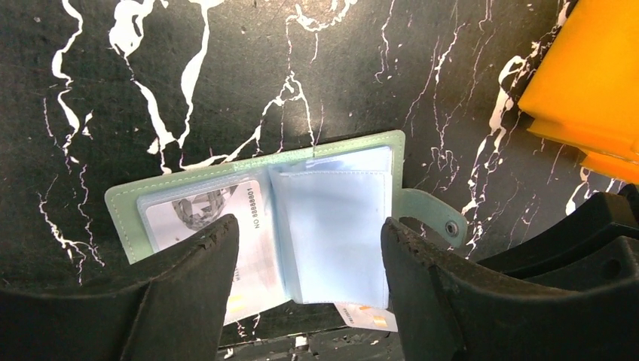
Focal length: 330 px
With the whitish VIP card at pixel [180, 216] as the reference, the orange bin at pixel [579, 99] lies to the right in the picture.
Vertical direction in the photo, the orange bin at pixel [579, 99] to the whitish VIP card at pixel [180, 216]: down.
